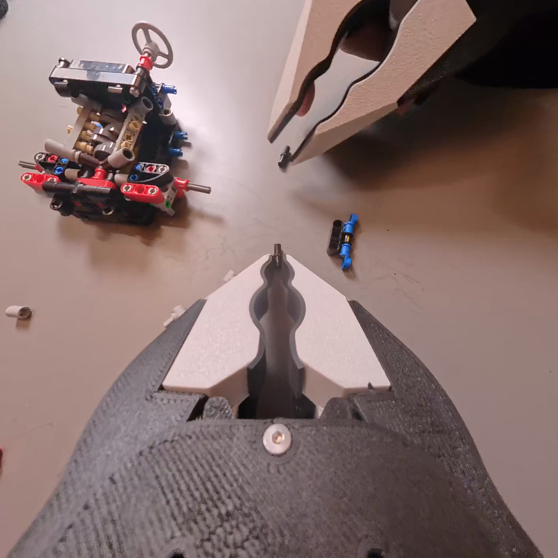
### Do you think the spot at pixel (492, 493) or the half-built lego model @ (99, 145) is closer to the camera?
the spot at pixel (492, 493)

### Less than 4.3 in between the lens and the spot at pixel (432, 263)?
no

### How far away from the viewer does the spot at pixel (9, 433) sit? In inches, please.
5.2 in

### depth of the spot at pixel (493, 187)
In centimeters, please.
16.9 cm

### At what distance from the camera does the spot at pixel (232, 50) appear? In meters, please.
0.207 m

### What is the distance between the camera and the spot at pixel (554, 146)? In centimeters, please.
17.6 cm

